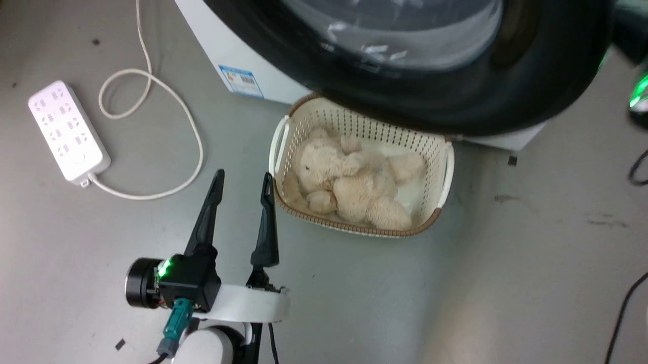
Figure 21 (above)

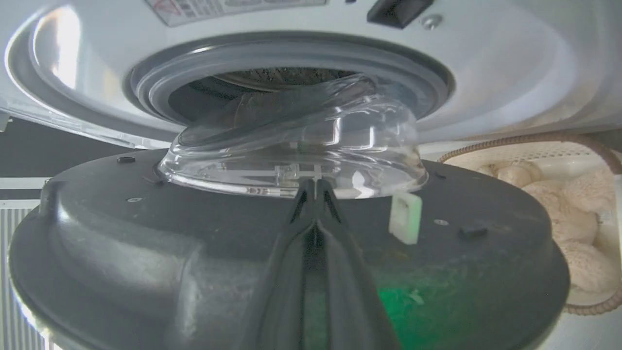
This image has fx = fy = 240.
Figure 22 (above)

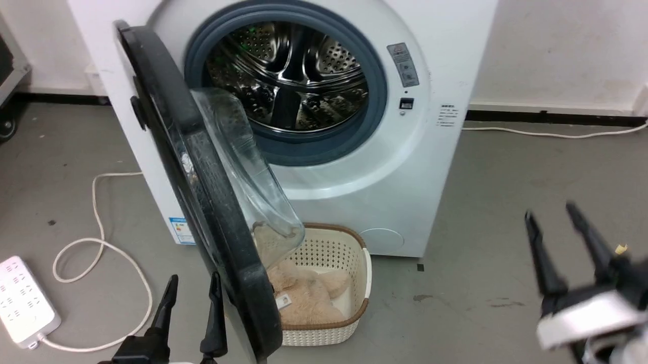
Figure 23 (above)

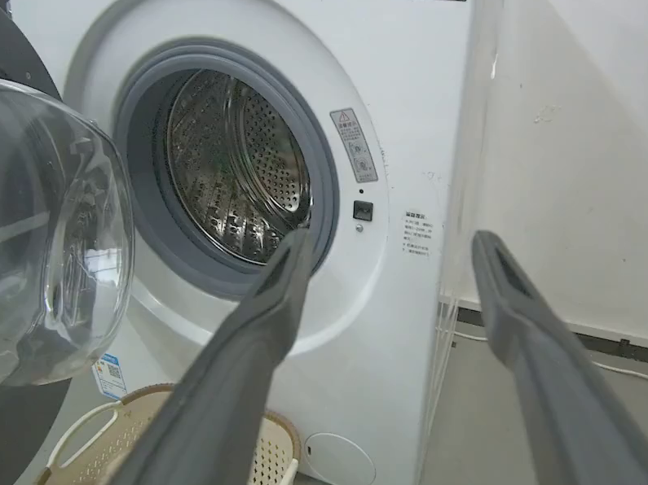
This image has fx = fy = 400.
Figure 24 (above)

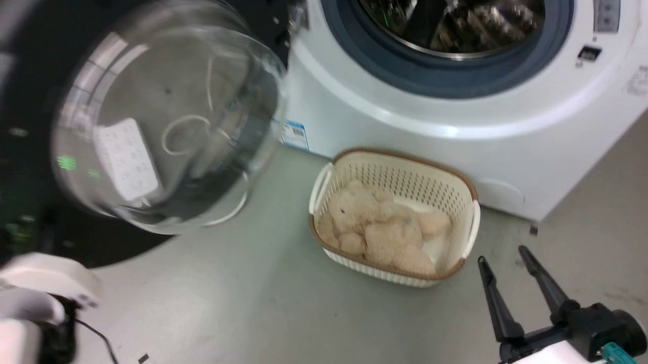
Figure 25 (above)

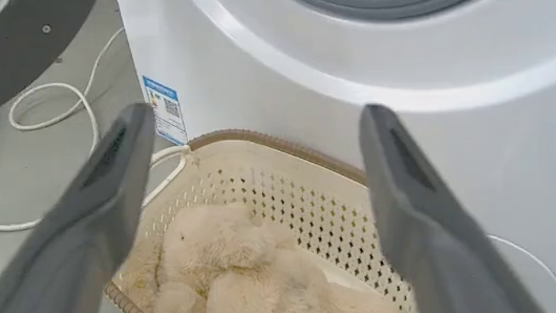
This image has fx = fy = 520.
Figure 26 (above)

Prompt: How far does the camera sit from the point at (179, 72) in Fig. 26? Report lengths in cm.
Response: Maybe 63.6 cm.

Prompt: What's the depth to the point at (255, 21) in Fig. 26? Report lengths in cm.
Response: Maybe 52.4 cm.

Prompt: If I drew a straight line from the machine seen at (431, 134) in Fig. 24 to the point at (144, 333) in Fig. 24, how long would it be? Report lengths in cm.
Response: Just about 56.3 cm.

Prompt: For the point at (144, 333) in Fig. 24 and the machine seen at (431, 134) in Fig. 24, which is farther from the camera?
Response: My answer is the point at (144, 333) in Fig. 24.

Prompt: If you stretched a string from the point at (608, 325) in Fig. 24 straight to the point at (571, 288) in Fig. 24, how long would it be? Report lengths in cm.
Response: The distance is about 12.9 cm.

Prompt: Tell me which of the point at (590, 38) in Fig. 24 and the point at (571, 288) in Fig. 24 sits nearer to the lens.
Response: the point at (590, 38) in Fig. 24

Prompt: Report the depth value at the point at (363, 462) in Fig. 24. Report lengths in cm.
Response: About 58.8 cm from the camera.

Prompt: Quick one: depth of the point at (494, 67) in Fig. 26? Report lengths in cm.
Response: The depth is 39.6 cm.

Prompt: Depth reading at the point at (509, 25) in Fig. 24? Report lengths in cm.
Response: About 72.7 cm from the camera.

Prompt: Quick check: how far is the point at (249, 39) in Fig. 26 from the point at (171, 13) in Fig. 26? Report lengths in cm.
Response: Somewhere around 10.7 cm.

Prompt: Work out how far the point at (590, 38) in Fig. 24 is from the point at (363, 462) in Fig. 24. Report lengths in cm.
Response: Roughly 84.6 cm in a straight line.

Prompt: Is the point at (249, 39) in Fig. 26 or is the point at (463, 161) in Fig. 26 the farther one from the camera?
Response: Probably the point at (249, 39) in Fig. 26.

